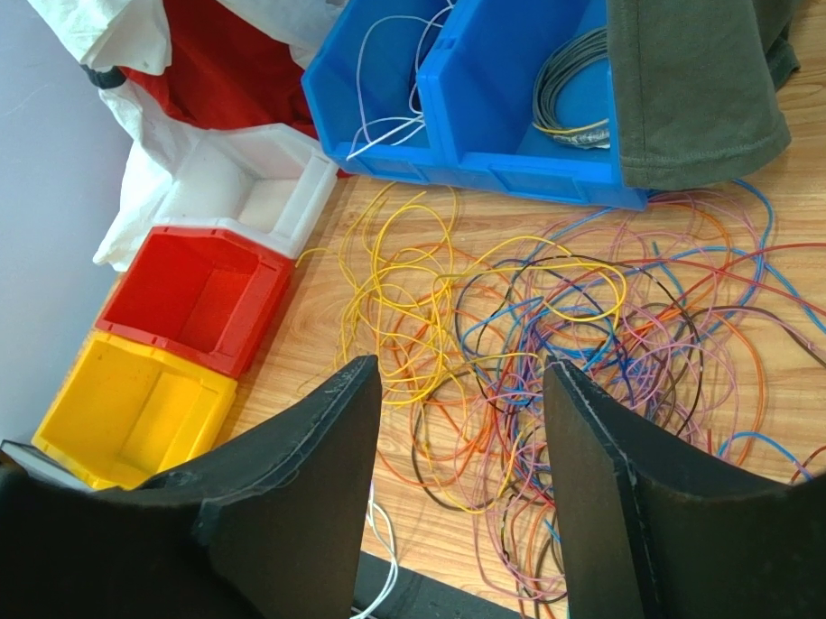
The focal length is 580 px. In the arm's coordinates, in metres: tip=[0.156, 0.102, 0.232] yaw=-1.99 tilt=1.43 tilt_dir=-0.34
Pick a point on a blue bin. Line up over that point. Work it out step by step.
Blue bin: pixel (488, 165)
Spot straight below the gripper: (663, 516)
Error right in the picture: about -0.072 m
Error up in the picture: about 0.244 m
Picture right, in the arm's axes = (cos(yaw), sin(yaw)) = (cos(-1.99), sin(-1.99)) = (-0.407, -0.913)
Picture up, in the arm's axes = (-sin(yaw), cos(yaw)) = (0.913, -0.407)
Move = error right * picture right + error up * picture up = -0.072 * (-0.407, -0.913) + 0.244 * (0.913, -0.407) = (0.252, -0.034) m
Goal = tip + move = (0.156, 0.102) + (0.252, -0.034) = (0.408, 0.068) m
Distance to move = sqrt(0.252^2 + (-0.034)^2) = 0.254 m
Lined up to begin with (within 0.02 m)? 0.254 >= 0.02, so no
